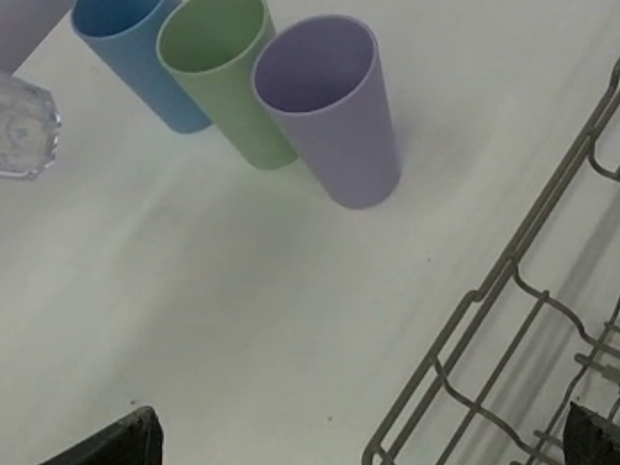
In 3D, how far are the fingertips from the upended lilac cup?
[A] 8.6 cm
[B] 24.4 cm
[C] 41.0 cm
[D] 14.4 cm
[C]
